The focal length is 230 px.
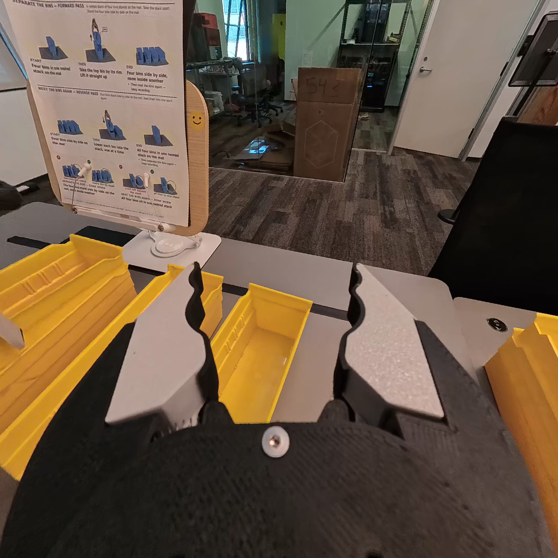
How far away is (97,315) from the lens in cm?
36.5

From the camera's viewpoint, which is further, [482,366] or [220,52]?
[220,52]

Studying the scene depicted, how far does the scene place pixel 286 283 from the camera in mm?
521

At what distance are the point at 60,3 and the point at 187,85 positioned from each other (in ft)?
0.697

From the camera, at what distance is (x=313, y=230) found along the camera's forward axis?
1.944m

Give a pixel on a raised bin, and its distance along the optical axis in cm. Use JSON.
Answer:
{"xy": [60, 289], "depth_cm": 31.0}

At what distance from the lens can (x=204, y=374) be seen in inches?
2.77

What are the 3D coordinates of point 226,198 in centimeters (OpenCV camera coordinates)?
(-52.3, -80.3, 233.2)

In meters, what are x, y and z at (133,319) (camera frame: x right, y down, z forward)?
(-0.217, 0.061, 0.350)

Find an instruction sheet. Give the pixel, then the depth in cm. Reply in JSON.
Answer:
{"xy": [102, 105], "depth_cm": 37.5}

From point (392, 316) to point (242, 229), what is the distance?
1.933 m

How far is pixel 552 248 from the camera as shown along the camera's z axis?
0.573 metres

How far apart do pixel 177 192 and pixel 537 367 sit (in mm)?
593

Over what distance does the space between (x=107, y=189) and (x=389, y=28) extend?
6548mm

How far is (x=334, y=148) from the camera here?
7.877 ft

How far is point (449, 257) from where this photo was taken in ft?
2.053

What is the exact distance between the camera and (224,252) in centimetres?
59.3

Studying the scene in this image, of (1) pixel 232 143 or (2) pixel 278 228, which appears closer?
(2) pixel 278 228

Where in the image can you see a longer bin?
(77, 372)

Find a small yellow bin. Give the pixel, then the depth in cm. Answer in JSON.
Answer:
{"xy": [259, 356], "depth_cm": 39.8}

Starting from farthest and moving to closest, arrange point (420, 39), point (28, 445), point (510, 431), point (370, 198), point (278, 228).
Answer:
point (420, 39) > point (370, 198) > point (278, 228) > point (510, 431) > point (28, 445)
